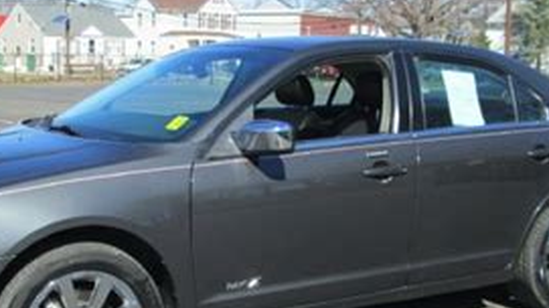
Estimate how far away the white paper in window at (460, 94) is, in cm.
487.5
